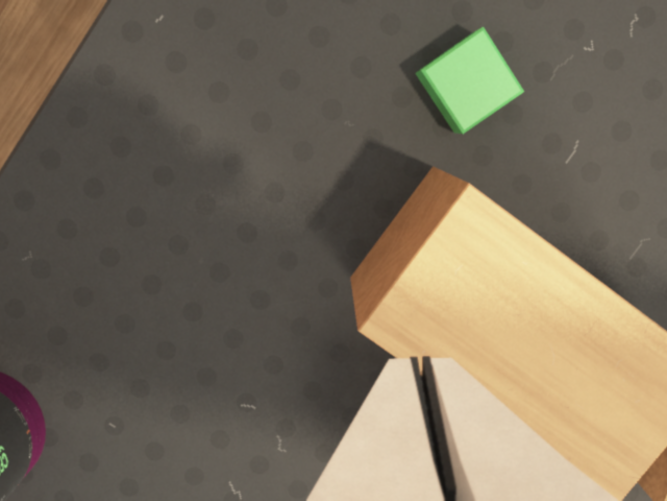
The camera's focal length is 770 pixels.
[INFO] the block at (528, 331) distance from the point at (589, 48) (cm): 12.5
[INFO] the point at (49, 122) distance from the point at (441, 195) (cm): 15.4
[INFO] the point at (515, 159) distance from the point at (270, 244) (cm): 10.2
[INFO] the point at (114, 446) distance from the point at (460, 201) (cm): 18.4
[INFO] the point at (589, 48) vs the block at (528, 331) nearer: block at (528, 331)
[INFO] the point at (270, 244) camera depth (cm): 30.6
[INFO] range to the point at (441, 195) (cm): 24.8
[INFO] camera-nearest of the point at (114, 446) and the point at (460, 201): point at (460, 201)
